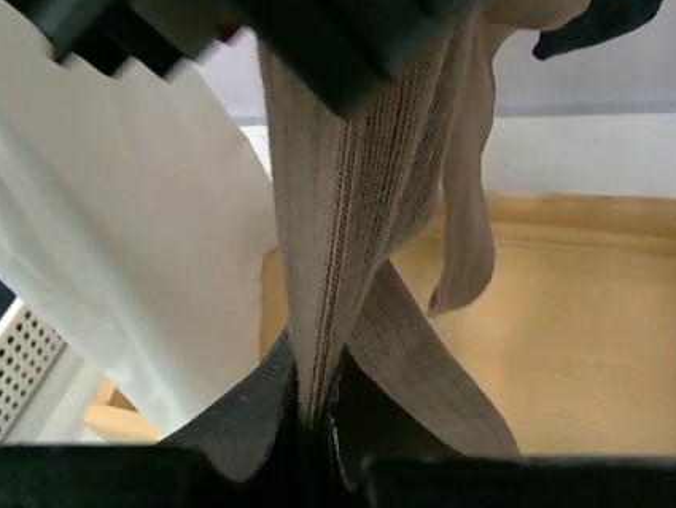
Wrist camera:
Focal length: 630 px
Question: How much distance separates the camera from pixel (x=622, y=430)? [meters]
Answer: 0.384 meters

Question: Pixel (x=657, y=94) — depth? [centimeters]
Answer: 56.6 centimeters

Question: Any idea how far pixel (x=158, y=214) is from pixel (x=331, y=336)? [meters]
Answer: 0.293 meters

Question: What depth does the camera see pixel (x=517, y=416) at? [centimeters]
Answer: 40.6 centimeters

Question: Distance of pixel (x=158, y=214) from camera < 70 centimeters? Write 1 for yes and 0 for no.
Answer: 1

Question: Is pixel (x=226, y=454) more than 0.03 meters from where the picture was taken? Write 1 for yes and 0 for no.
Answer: 1

